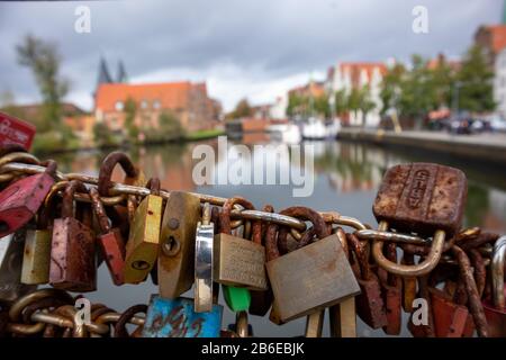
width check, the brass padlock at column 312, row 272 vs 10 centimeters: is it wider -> No.
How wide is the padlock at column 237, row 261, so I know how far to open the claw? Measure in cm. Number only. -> 3.3
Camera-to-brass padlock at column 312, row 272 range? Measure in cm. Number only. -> 36.3
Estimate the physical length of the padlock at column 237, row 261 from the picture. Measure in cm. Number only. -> 7.2
